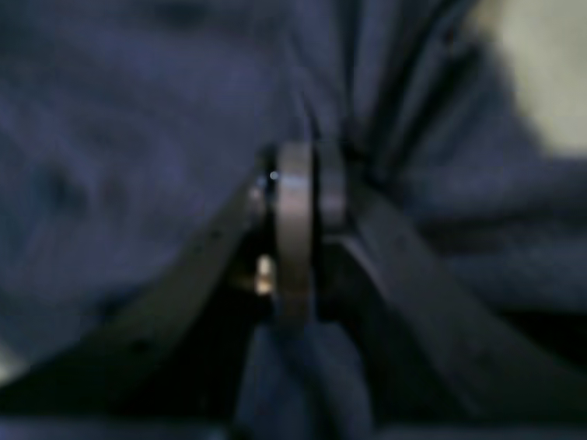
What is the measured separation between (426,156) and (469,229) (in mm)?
27

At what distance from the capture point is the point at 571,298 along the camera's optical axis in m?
0.12

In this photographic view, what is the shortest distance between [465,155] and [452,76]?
0.03 meters

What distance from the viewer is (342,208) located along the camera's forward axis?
88 millimetres

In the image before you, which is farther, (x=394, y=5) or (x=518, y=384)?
(x=394, y=5)

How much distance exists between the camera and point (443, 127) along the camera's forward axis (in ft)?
0.46

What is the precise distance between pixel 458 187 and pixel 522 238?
0.080 feet

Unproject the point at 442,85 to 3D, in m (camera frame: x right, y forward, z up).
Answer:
(0.050, 0.140, 0.045)

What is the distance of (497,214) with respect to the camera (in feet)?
0.43

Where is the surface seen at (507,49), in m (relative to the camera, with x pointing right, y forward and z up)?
(0.072, 0.139, 0.058)

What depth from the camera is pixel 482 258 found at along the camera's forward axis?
0.13 metres

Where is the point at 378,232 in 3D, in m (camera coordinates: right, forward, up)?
(0.016, 0.081, -0.002)

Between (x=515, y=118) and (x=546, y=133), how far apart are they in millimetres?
11

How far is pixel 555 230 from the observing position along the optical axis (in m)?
0.13

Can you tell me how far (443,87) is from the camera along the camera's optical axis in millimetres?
140

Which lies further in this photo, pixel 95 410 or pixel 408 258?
pixel 408 258

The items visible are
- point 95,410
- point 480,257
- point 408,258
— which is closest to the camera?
point 95,410

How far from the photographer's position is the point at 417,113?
0.458ft

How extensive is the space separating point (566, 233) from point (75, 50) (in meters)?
0.21

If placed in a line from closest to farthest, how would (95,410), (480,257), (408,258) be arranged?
1. (95,410)
2. (408,258)
3. (480,257)

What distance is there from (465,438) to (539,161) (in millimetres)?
119

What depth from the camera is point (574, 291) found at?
12.4 cm

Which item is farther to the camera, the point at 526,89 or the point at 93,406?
the point at 526,89
